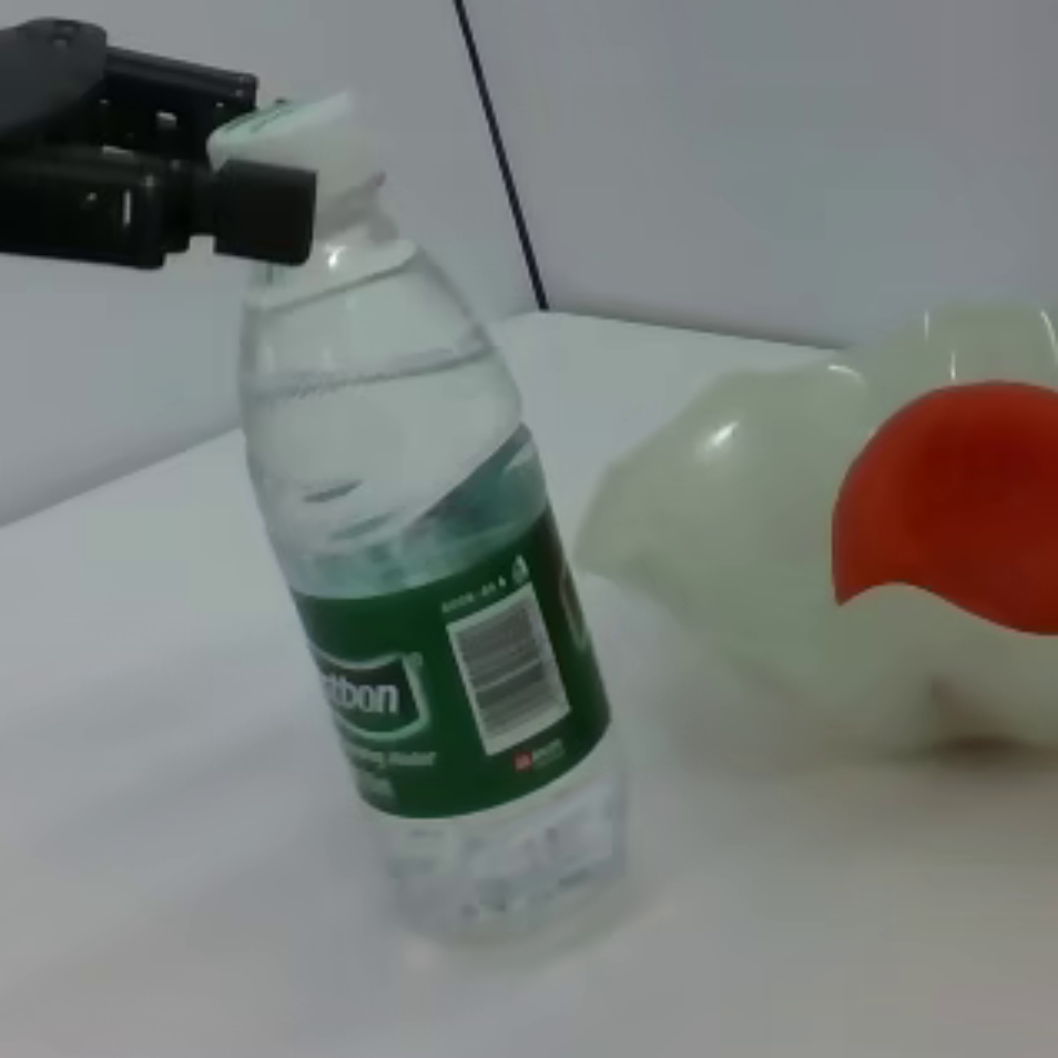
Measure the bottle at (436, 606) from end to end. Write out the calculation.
Physical size ≈ 18.1 cm
Opposite edges: (286, 107), (532, 926)
Apparent size = √((532 − 286)² + (926 − 107)²) = 855 px
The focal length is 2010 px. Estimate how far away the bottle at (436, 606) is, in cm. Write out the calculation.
Distance = focal length × physical size ÷ apparent size = 2010 × 18.1 ÷ 855 = 42.6 cm
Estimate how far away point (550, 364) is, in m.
0.886
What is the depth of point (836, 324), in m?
0.788
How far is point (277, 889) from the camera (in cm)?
49.4
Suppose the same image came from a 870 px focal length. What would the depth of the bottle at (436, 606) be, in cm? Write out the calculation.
Distance = focal length × physical size ÷ apparent size = 870 × 18.1 ÷ 855 = 18.4 cm
